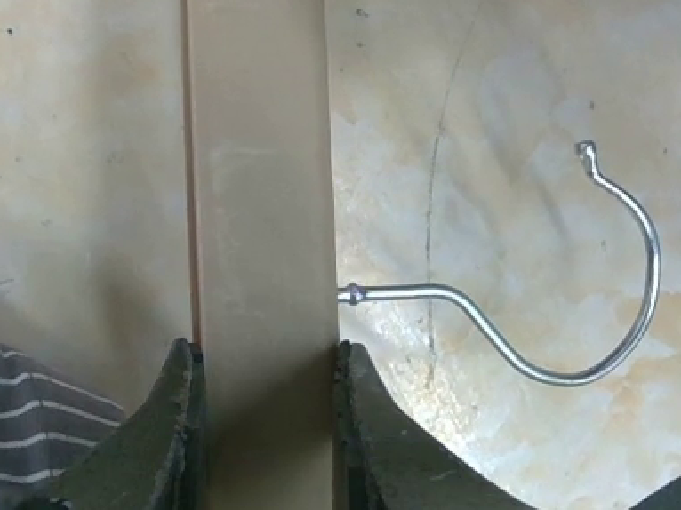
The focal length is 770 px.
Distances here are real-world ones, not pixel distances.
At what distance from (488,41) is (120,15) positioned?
0.332ft

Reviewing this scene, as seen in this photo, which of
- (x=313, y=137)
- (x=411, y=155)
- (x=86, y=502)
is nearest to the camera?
(x=86, y=502)

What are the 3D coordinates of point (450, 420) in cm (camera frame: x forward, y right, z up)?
(20.9, 2.9, -4.4)

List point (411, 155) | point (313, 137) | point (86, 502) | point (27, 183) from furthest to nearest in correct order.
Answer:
point (411, 155)
point (27, 183)
point (313, 137)
point (86, 502)

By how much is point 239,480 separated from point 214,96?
0.07 m

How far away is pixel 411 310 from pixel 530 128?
62mm

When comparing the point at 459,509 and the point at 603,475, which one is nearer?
the point at 459,509

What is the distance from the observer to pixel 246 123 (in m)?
0.13

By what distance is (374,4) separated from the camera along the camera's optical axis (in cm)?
21.1

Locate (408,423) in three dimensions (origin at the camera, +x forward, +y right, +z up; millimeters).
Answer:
(103, 9, -22)

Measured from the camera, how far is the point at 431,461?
9.0cm

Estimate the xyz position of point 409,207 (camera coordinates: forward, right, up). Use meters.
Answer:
(0.210, 0.018, 0.013)

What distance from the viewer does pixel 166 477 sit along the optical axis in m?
0.08

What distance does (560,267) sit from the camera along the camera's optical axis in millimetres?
221

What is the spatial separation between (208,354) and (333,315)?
0.075ft

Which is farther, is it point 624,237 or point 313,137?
point 624,237

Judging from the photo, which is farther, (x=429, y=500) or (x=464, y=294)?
(x=464, y=294)

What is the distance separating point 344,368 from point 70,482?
56 millimetres

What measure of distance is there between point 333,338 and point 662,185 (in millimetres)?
140

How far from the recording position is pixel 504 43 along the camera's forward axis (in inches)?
8.71

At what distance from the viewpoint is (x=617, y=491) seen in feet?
0.72

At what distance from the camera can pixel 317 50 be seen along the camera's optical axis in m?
0.14

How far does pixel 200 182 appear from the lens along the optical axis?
0.13 metres
